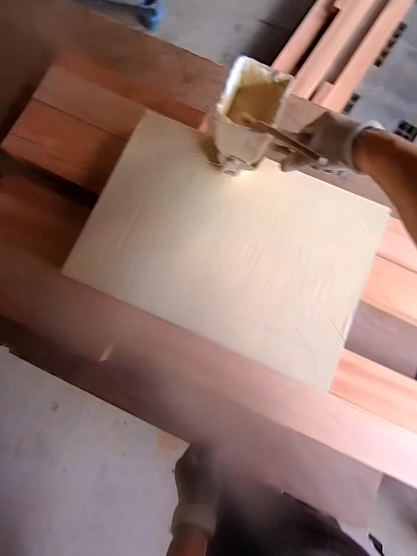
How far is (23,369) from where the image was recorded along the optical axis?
1190mm

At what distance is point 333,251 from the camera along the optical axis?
1.763 ft

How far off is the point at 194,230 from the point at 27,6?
80.8 cm

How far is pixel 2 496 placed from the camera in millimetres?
1162

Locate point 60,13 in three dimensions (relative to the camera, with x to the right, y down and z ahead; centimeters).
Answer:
(-37.5, -66.8, 69.8)

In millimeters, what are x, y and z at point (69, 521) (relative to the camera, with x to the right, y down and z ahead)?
(-580, 1020, 1155)

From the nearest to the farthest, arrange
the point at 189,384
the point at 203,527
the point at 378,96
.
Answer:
the point at 203,527 → the point at 189,384 → the point at 378,96

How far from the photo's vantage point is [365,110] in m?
1.33

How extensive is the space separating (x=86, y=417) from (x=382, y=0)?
236.8cm

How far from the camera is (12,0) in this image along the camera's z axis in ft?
2.40

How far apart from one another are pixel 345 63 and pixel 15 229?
1.56m

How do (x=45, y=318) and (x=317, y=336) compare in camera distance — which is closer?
(x=317, y=336)

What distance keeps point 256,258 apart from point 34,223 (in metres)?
0.49

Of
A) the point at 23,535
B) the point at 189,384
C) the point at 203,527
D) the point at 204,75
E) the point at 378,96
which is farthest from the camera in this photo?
the point at 378,96

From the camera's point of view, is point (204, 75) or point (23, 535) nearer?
point (204, 75)

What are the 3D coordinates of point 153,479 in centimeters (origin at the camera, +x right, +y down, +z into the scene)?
(-24.5, 89.5, 122.3)

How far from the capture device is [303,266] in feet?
1.75

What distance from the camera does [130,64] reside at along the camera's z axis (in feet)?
2.15

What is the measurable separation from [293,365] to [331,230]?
26.8 centimetres

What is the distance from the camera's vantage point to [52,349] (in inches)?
23.12

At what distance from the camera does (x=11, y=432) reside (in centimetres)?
119.1

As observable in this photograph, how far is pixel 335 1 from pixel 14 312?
1835 millimetres

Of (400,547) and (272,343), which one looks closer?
(272,343)
